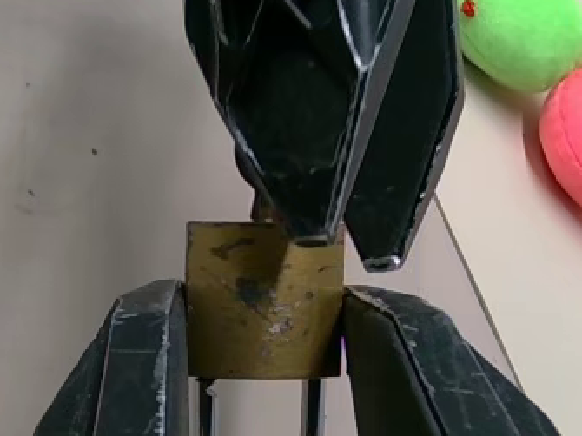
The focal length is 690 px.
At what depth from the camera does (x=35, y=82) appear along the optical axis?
195mm

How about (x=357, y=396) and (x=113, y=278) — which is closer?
(x=357, y=396)

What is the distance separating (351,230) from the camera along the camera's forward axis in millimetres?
108

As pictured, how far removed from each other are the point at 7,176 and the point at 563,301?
0.23 m

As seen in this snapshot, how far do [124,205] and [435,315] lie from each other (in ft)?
0.41

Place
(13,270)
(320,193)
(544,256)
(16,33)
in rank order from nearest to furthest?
(320,193)
(13,270)
(16,33)
(544,256)

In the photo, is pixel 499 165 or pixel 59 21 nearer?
pixel 59 21

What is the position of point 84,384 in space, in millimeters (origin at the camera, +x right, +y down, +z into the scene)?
(-22, 18, 71)

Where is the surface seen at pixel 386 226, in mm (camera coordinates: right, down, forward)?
(14, 1, 105)

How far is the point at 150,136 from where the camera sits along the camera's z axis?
21.1 centimetres

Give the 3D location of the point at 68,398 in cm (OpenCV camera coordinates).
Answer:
(-2.4, 1.9, 7.0)

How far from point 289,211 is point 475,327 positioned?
0.20 m

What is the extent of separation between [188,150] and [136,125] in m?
0.02

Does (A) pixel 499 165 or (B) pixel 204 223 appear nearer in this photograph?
(B) pixel 204 223

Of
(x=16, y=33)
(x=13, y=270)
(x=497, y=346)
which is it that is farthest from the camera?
(x=497, y=346)

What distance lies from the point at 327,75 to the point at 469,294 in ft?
0.68

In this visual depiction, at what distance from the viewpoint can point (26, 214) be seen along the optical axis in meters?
0.17

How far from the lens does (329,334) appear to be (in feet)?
0.34

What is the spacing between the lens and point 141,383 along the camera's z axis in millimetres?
70

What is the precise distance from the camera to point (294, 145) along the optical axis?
0.08 metres

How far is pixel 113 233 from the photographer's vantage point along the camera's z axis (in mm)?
187

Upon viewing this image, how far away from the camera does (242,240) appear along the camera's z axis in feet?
0.34

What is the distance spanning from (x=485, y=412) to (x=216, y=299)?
0.148ft
